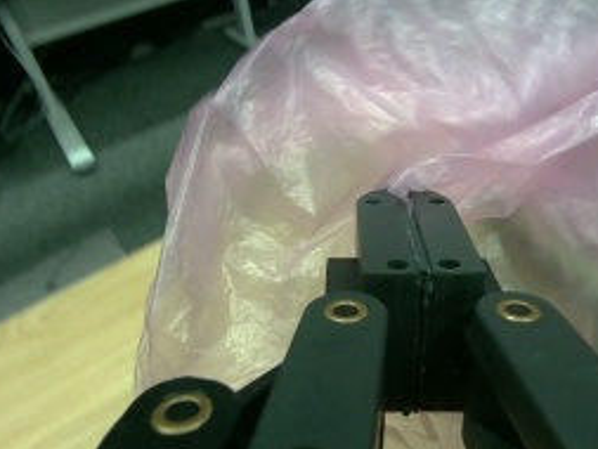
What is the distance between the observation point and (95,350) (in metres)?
0.343

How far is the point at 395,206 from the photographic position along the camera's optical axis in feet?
0.385

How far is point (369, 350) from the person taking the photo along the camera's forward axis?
66 millimetres

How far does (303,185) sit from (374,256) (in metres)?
0.083

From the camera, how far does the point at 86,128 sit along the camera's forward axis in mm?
1729

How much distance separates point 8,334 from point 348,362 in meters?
0.360

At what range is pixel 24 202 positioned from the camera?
149.9cm

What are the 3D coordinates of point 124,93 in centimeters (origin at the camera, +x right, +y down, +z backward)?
(-60.3, -45.8, -186.9)

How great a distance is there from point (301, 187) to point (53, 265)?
129.8 centimetres

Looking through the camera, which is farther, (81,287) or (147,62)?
(147,62)

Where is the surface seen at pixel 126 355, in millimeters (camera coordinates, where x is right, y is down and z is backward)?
(-107, 83, -337)

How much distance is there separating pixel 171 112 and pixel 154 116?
0.055 meters

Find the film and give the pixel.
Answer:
(592,93)

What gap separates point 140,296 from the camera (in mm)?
369

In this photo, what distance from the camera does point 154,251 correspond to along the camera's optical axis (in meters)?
0.397

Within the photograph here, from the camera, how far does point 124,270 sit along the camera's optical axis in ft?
1.278

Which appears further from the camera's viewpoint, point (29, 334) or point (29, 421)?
point (29, 334)

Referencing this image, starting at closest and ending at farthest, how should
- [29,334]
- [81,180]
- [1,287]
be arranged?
[29,334] < [1,287] < [81,180]
